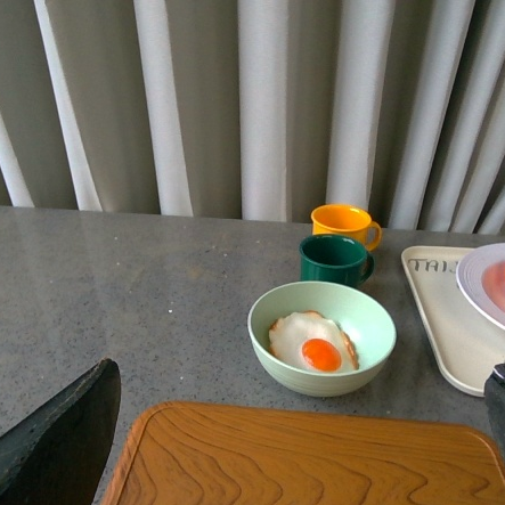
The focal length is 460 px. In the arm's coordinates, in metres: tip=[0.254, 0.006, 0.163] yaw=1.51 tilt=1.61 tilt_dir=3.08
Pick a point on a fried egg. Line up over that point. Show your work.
Fried egg: at (308, 341)
Spot straight below the gripper: below the picture
Gap right in the picture ≈ 0.046 m
Gap up in the picture ≈ 0.277 m
Picture right, in the arm's axes = (cos(yaw), sin(yaw)) = (cos(1.51), sin(1.51)) = (0.061, 0.998)
Picture up, in the arm's axes = (-sin(yaw), cos(yaw)) = (-0.998, 0.061)
Move = gap right × picture right + gap up × picture up = 0.046 × (0.061, 0.998) + 0.277 × (-0.998, 0.061) = (-0.274, 0.063) m
New position = tip + move = (0.254, 0.006) + (-0.274, 0.063) = (-0.020, 0.069) m
Length of the move = √((-0.274)² + 0.063²) = 0.281 m
Lined up already (within 0.02 m)? 0.281 ≥ 0.02, so no
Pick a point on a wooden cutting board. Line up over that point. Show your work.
Wooden cutting board: at (209, 473)
Spot straight below the gripper: below the picture
Gap right in the picture ≈ -0.037 m
Gap up in the picture ≈ 0.147 m
Picture right, in the arm's axes = (cos(yaw), sin(yaw)) = (cos(1.51), sin(1.51)) = (0.061, 0.998)
Picture up, in the arm's axes = (-sin(yaw), cos(yaw)) = (-0.998, 0.061)
Move = gap right × picture right + gap up × picture up = -0.037 × (0.061, 0.998) + 0.147 × (-0.998, 0.061) = (-0.149, -0.028) m
New position = tip + move = (0.254, 0.006) + (-0.149, -0.028) = (0.105, -0.022) m
Length of the move = √((-0.149)² + (-0.028)²) = 0.152 m
Lined up already (within 0.02 m)? 0.152 ≥ 0.02, so no
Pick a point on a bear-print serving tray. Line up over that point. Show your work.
Bear-print serving tray: at (470, 344)
Spot straight below the gripper: below the picture
Gap right in the picture ≈ 0.220 m
Gap up in the picture ≈ 0.307 m
Picture right, in the arm's axes = (cos(yaw), sin(yaw)) = (cos(1.51), sin(1.51)) = (0.061, 0.998)
Picture up, in the arm's axes = (-sin(yaw), cos(yaw)) = (-0.998, 0.061)
Move = gap right × picture right + gap up × picture up = 0.220 × (0.061, 0.998) + 0.307 × (-0.998, 0.061) = (-0.293, 0.238) m
New position = tip + move = (0.254, 0.006) + (-0.293, 0.238) = (-0.039, 0.244) m
Length of the move = √((-0.293)² + 0.238²) = 0.377 m
Lined up already (within 0.02 m)? 0.377 ≥ 0.02, so no
